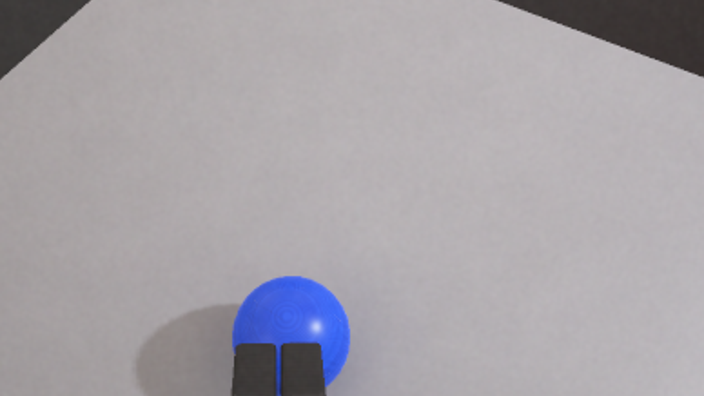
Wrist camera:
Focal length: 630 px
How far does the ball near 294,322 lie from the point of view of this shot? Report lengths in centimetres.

The ball near 294,322 sits about 32.8 cm away.

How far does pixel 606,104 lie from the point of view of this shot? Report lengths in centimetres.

Pixel 606,104 sits about 48.3 cm away.

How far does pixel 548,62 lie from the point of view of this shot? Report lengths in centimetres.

Pixel 548,62 sits about 50.3 cm away.

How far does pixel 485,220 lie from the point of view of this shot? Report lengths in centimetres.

Pixel 485,220 sits about 43.4 cm away.

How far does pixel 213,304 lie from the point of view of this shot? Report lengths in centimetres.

Pixel 213,304 sits about 40.1 cm away.

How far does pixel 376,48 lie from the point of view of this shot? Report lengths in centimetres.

Pixel 376,48 sits about 51.0 cm away.

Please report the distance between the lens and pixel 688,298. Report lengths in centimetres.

The depth is 40.9 cm.

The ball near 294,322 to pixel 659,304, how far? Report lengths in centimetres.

About 23.1 cm, straight-line.

